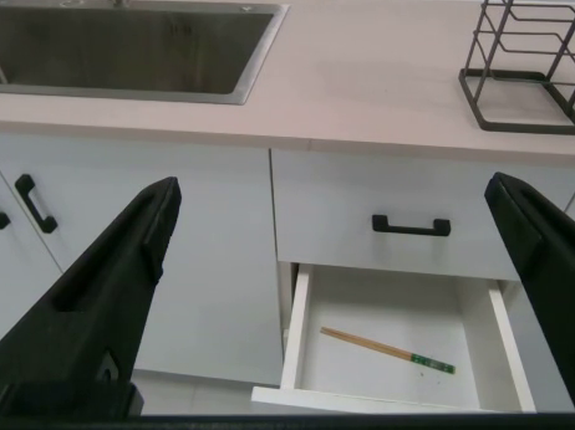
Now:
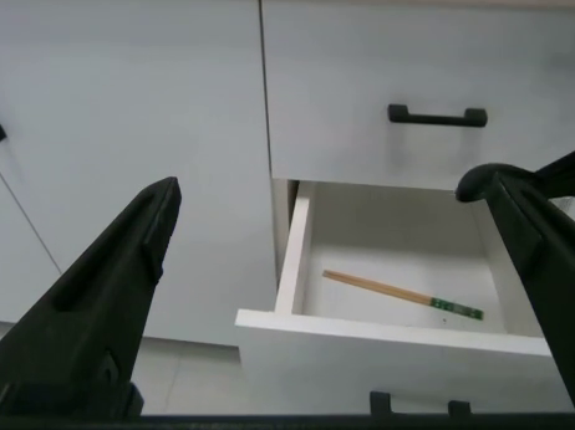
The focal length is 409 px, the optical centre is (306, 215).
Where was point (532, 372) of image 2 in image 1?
out of view
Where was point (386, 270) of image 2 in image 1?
[374, 326]
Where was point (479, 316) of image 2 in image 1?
[451, 370]
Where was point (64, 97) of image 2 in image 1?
[108, 202]
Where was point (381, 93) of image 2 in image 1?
[366, 208]
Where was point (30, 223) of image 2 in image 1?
hidden
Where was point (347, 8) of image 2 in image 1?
[338, 154]
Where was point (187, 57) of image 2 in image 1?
[210, 180]
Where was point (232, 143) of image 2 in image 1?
[245, 237]
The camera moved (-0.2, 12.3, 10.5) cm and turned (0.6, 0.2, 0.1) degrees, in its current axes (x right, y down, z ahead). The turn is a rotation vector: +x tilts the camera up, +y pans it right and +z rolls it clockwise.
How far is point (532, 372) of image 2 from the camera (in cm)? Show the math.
Match in image 1: out of view, so can't triangulate
Estimated depth ≈ 36.8 cm
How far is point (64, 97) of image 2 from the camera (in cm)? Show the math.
Match in image 1: (108, 202)
Lens distortion: small
Without the rotation = (108, 202) rotated by (-0.6, -0.2, -0.1) degrees = (106, 207)
Disparity in y = 207 - 97 = 110 px
Pixels from centre = 207 - 215 = -8 px
Depth = (focal length · move down - pixels from centre · move ahead) / disparity = (409 · 12.3 - (-8) · 10.5) / 110 = (5030.7 - (-84)) / 110 = 5114.7 / 110 = 46.5 cm
